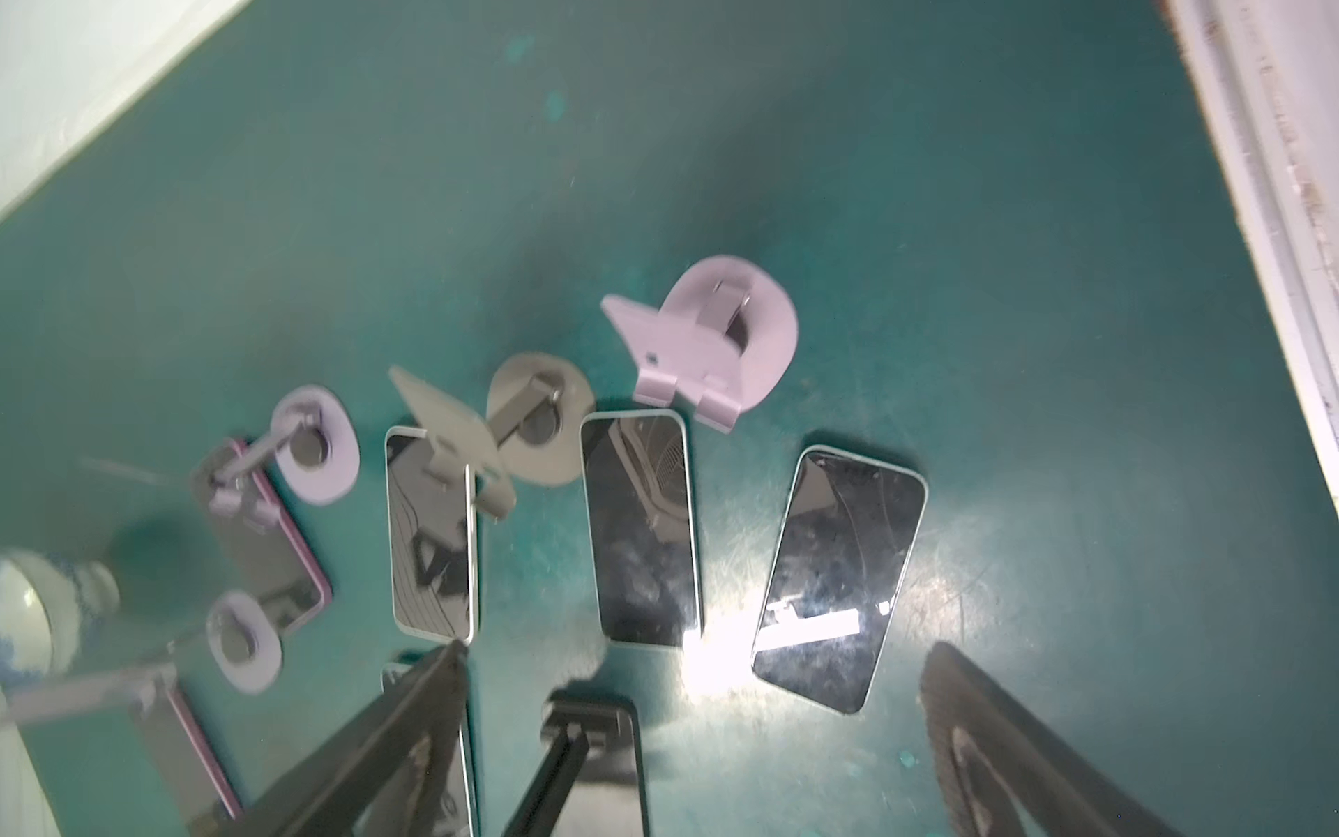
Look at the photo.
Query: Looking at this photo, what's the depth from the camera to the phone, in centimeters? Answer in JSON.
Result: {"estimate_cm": 28.1}
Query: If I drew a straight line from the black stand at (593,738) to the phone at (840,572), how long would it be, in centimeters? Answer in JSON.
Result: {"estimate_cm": 19.5}
